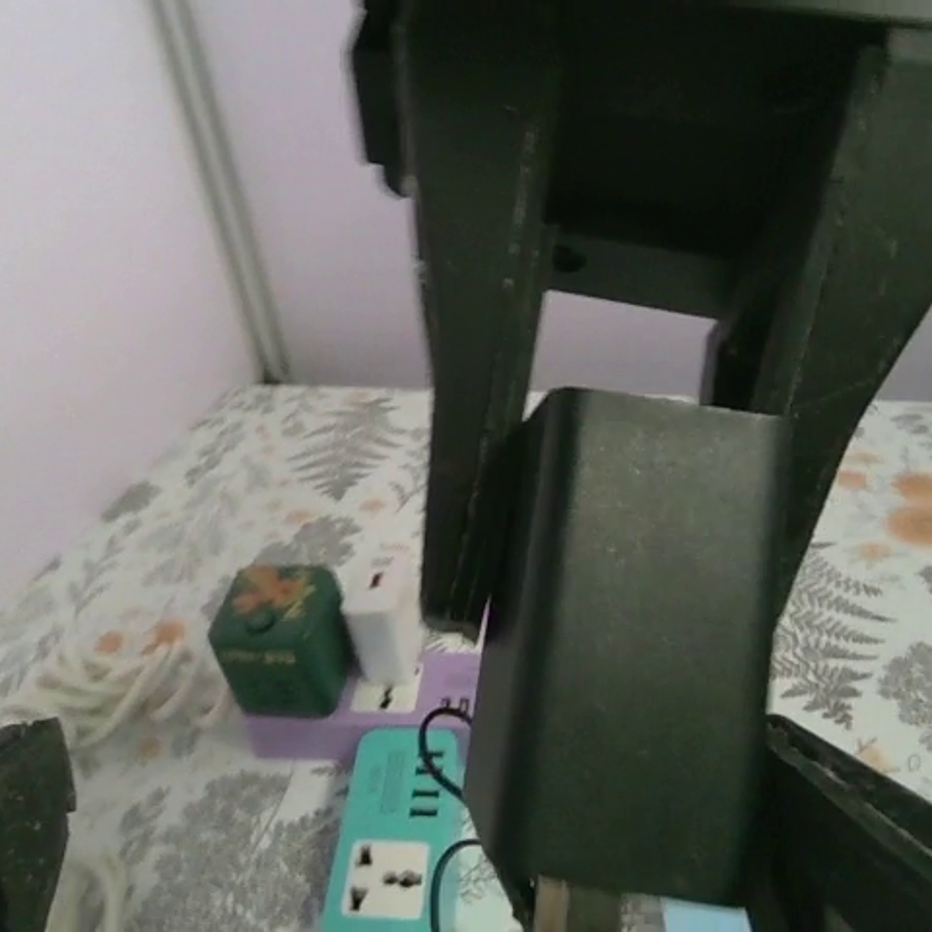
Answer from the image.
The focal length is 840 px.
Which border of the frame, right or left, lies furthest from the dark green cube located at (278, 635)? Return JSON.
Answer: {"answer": "right"}
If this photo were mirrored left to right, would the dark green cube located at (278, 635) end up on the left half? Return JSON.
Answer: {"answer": "no"}
